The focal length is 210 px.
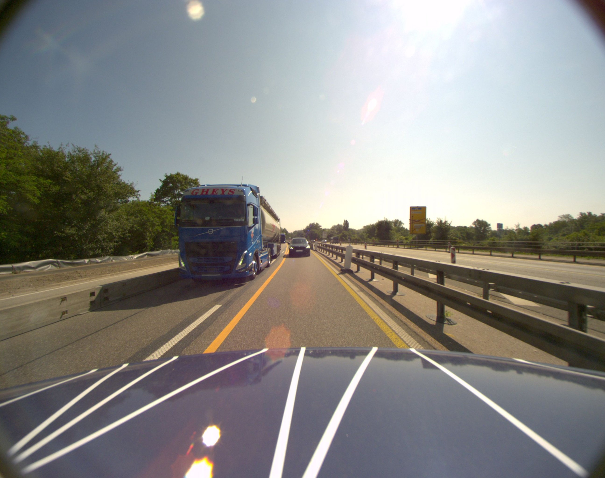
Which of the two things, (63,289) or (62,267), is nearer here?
(63,289)

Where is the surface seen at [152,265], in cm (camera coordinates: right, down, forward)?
(-1017, 163, 1429)

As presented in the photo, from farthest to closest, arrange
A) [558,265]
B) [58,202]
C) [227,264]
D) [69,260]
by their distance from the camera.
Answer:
[69,260] → [58,202] → [558,265] → [227,264]

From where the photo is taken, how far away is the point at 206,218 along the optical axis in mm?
8321

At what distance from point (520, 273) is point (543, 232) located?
56.4ft

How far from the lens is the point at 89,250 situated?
16.7 meters

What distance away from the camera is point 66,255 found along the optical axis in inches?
578

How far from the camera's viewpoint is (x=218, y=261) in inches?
278

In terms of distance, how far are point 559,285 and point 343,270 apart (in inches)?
328

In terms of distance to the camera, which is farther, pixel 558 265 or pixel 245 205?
pixel 558 265

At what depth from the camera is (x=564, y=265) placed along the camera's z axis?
12709 mm

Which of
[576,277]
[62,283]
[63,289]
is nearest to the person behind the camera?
[63,289]

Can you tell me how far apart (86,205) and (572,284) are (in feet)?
89.7

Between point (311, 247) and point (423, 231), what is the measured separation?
22012 millimetres

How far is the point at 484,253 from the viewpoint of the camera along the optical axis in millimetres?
21085

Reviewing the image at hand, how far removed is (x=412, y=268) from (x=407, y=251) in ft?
75.6

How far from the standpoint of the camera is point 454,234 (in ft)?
115

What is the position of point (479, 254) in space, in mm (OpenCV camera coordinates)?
(16586, 1256, 20007)

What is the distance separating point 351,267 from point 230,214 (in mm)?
6837

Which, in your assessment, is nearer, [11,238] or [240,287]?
[240,287]

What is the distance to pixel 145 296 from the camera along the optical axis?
21.7ft

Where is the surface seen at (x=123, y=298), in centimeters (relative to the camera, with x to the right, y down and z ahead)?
(-498, 159, 586)

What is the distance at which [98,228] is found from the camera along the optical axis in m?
15.7
